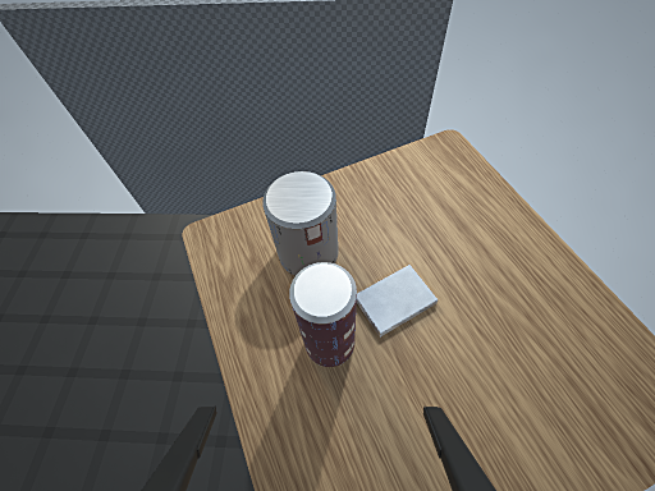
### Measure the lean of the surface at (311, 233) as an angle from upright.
around 1°

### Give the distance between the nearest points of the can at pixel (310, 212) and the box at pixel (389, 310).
around 5cm

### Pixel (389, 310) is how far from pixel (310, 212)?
around 14cm

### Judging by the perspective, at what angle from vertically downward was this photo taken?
around 32°

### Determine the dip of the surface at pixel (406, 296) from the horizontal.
around 0°

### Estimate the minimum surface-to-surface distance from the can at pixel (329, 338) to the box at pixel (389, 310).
around 2cm

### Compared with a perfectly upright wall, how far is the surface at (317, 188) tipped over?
around 90°

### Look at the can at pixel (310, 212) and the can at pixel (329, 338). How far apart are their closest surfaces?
around 5cm

